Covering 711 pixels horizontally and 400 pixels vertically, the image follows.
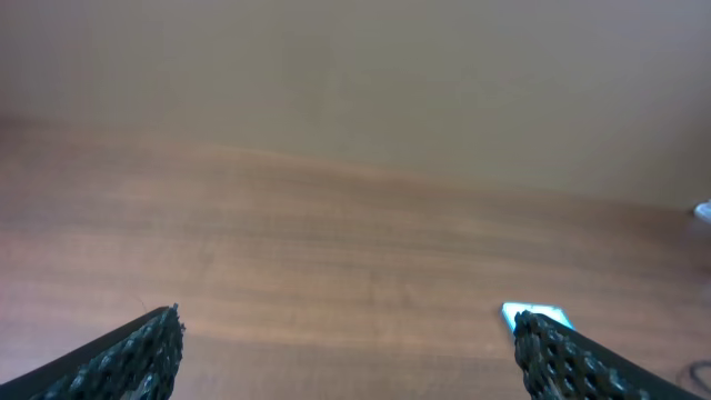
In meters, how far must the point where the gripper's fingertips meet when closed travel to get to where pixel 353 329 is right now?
0.241

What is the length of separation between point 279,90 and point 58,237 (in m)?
0.356

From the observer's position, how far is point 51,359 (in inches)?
9.83

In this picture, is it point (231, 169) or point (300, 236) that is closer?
point (300, 236)

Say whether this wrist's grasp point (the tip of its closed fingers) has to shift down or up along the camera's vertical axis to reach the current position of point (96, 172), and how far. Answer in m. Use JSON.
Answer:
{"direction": "up", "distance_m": 0.072}

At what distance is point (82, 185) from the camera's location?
440 mm

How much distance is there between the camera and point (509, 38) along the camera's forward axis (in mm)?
561

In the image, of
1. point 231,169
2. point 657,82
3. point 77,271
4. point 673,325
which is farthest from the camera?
point 657,82

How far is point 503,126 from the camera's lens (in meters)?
0.634

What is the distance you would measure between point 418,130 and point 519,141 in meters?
0.190

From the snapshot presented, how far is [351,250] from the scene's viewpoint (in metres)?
0.424

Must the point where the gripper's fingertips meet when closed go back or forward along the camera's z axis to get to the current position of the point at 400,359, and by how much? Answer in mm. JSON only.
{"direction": "forward", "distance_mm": 207}

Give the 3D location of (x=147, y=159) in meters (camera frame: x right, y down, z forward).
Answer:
(-0.306, -0.062, 0.525)

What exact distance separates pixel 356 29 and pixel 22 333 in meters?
0.515

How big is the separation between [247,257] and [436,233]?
9.87 inches

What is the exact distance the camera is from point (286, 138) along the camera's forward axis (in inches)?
24.40

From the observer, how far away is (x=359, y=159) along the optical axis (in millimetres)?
649

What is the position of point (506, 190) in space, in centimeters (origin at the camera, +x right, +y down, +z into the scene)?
(28.2, -2.1, 67.5)

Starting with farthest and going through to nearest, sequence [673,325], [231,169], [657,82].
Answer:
[657,82] → [231,169] → [673,325]

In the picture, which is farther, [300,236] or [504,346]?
[300,236]

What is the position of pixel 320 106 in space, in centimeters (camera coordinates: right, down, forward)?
(-5.8, -15.8, 59.6)

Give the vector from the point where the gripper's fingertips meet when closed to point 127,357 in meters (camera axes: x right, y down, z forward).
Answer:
(-0.046, -0.002, -0.022)

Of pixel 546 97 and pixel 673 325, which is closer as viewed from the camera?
pixel 673 325

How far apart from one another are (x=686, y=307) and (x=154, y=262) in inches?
24.46

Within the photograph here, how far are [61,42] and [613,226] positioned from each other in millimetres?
934

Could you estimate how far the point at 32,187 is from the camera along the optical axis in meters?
0.419

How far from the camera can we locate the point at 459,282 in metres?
0.408
